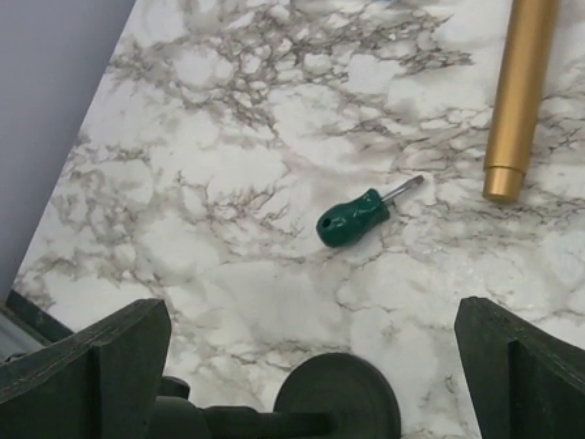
Is the spot at pixel (33, 301) at a shallower depth than the spot at pixel (507, 157)?
A) No
B) Yes
A
Camera-wise, the spot at pixel (503, 111) or the spot at pixel (46, 35), which is closer?
A) the spot at pixel (503, 111)
B) the spot at pixel (46, 35)
A
How far do you reckon the spot at pixel (503, 111) is from the spot at pixel (119, 352)?
A) 0.332 meters
B) 1.587 meters
C) 0.942 meters
D) 0.560 meters
A
the depth at the spot at pixel (119, 352)?
A) 0.191 meters
B) 0.500 meters
C) 0.118 meters
D) 0.309 meters
C
What's the distance to the spot at pixel (200, 180) from the camera position?
A) 0.946 meters
B) 1.556 meters
C) 2.557 meters
D) 0.576 meters
D
